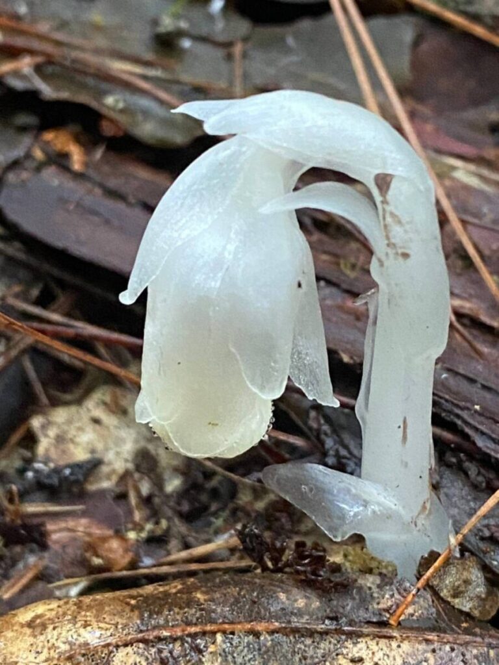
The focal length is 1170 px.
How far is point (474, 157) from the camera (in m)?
0.12
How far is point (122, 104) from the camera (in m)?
0.12
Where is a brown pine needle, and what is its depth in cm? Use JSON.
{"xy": [200, 551], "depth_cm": 8.9}
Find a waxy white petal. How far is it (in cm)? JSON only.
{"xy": [316, 132], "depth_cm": 7.5}
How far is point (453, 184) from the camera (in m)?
0.11
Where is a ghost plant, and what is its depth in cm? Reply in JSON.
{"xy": [274, 307], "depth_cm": 7.5}
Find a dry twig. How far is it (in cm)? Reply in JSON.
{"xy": [155, 573], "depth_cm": 8.7}
